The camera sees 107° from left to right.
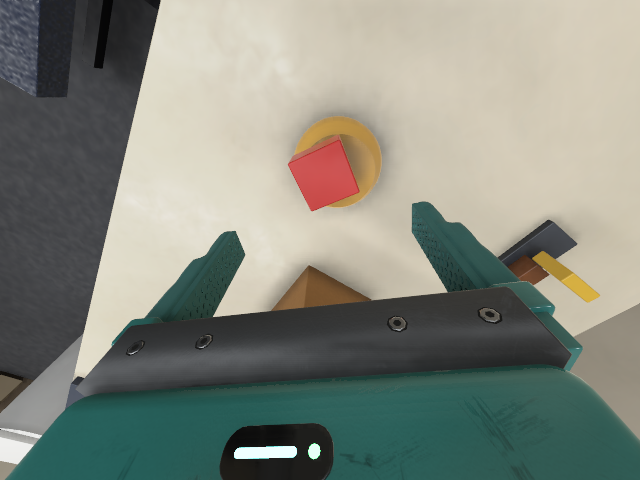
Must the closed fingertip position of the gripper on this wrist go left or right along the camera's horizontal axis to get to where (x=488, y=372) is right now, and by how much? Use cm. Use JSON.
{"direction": "right", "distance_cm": 3.0}

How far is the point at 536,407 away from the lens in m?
0.038

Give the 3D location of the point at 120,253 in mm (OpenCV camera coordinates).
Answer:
(-366, 25, 435)

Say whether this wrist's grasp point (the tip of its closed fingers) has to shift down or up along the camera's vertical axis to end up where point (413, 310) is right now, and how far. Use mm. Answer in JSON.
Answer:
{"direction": "down", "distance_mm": 24}

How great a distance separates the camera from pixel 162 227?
1.326 feet

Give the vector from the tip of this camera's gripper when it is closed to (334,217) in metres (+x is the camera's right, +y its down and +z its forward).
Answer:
(0.022, -0.031, 0.232)

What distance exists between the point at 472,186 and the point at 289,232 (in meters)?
0.290

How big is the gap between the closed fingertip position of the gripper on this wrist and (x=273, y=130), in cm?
22.9

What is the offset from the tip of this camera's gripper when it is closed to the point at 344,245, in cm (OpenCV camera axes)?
(4.1, 1.5, 25.9)

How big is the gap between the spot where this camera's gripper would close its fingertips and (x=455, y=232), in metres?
0.075

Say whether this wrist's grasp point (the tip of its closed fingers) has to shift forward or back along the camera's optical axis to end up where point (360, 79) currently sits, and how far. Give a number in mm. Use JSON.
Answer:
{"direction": "forward", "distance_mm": 136}

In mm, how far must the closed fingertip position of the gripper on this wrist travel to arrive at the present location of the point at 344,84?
233

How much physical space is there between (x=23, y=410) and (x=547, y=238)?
208.2cm

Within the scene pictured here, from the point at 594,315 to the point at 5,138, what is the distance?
2119mm

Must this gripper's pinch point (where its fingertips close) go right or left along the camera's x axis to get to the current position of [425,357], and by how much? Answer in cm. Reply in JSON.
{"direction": "right", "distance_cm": 2.0}

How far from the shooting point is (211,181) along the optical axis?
360mm

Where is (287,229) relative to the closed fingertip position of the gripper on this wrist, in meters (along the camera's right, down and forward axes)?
(-0.056, -0.012, 0.246)

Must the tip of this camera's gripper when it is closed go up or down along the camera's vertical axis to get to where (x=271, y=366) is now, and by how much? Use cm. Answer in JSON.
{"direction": "down", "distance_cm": 3.4}

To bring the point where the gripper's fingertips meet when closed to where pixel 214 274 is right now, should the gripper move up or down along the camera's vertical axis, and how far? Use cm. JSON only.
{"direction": "down", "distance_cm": 2.4}

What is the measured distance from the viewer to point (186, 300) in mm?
102
